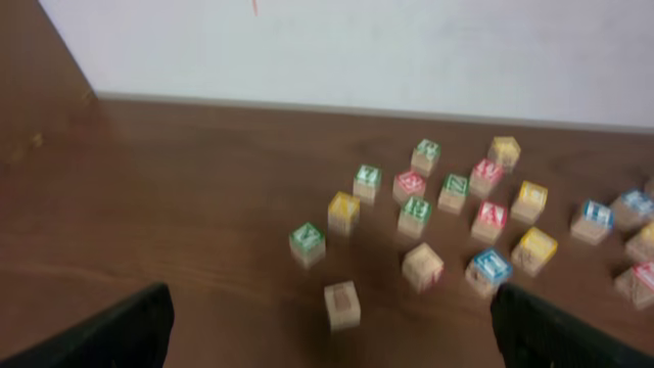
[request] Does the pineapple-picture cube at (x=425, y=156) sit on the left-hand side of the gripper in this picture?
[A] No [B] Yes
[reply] [A] No
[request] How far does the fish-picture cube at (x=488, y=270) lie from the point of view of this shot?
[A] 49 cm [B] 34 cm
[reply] [B] 34 cm
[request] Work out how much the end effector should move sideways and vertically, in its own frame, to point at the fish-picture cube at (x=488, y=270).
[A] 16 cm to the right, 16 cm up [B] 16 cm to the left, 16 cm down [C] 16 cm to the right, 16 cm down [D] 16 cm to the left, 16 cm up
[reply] [C] 16 cm to the right, 16 cm down
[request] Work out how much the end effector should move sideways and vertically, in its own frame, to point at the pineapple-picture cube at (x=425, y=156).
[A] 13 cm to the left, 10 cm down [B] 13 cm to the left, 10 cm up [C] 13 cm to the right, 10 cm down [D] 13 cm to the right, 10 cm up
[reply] [C] 13 cm to the right, 10 cm down
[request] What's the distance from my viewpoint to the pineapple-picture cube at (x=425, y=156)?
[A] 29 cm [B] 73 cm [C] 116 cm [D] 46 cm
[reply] [D] 46 cm
